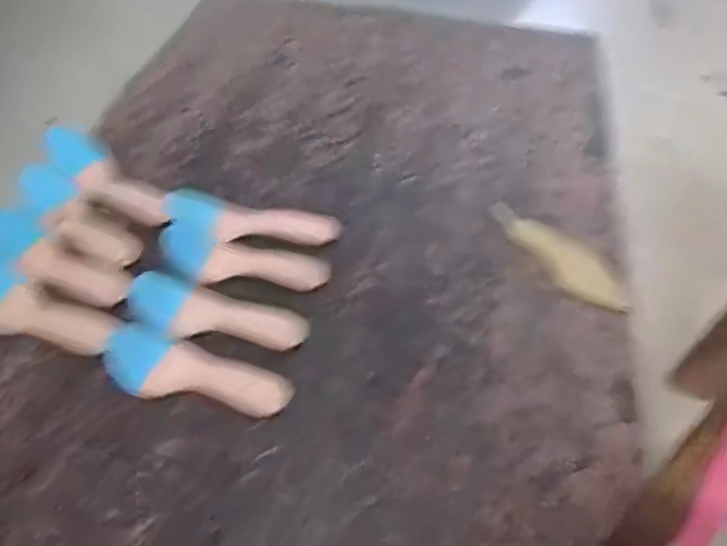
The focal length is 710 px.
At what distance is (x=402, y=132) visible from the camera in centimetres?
127.9

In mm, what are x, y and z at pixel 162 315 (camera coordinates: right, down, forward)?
(-261, 54, 952)

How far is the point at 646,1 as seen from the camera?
1850 millimetres

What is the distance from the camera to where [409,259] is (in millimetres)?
1058

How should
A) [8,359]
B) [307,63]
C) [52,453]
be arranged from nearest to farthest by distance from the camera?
[52,453] → [8,359] → [307,63]

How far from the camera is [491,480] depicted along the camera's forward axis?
82.4cm

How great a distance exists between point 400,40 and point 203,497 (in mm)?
1054

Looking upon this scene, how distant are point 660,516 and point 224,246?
0.665m

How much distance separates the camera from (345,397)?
35.23 inches

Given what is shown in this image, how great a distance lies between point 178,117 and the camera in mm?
1253

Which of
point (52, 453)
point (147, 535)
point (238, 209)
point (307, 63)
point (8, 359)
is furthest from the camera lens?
point (307, 63)

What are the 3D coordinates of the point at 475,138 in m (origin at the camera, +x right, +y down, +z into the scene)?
(0.204, -0.245, 1.274)

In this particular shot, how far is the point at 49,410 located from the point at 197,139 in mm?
556

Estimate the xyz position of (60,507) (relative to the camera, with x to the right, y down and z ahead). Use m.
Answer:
(-0.327, 0.253, 0.804)

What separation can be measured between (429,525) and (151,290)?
1.561ft

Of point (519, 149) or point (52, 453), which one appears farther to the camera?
point (519, 149)

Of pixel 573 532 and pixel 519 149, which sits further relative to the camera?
pixel 519 149

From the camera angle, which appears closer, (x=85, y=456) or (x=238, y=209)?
(x=85, y=456)

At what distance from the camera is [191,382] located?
2.927ft

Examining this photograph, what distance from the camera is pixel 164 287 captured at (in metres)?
0.977

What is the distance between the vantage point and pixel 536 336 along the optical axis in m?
0.959

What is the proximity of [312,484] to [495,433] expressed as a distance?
0.751 ft

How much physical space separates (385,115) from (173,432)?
72.4 centimetres
